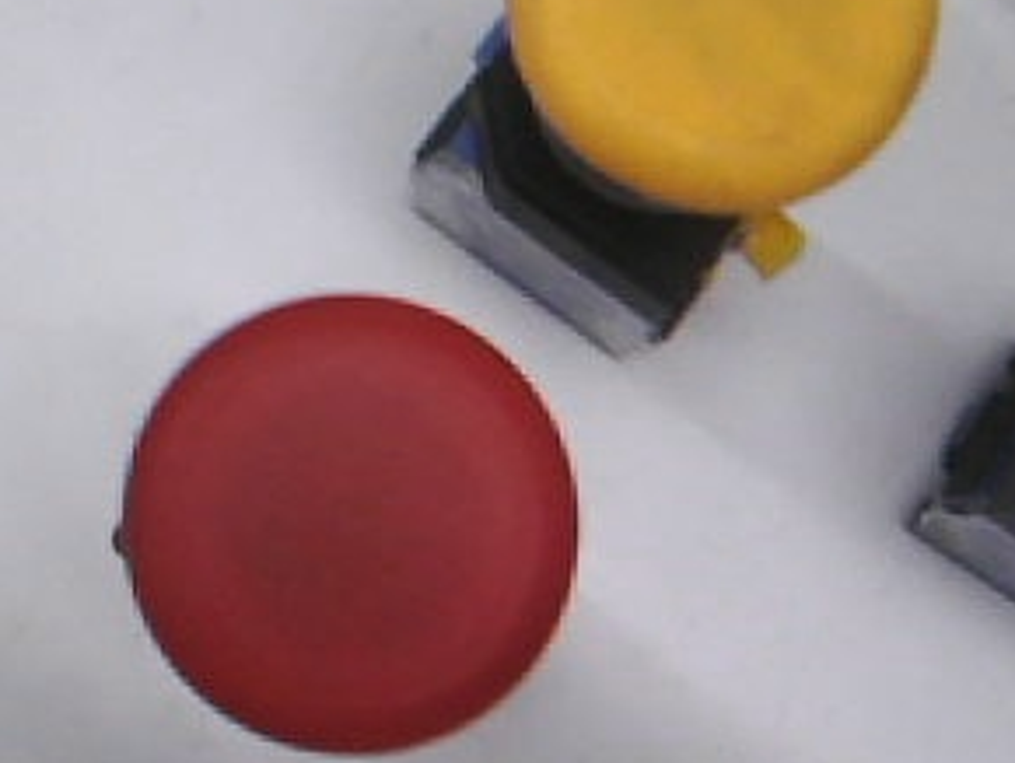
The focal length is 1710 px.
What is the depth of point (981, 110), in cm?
22.7
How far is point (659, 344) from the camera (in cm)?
22.1
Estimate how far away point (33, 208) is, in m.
0.215
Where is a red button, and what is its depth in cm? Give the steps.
Position in the image: (348, 544)
Opposite edges: (189, 364), (510, 685)
Apparent size = sqrt((510 - 189)**2 + (685 - 364)**2) = 454 px
Actual size ~ 3.8 cm
Depth = focal length * actual size / apparent size = 1710 * 3.8 / 454 = 14.3 cm
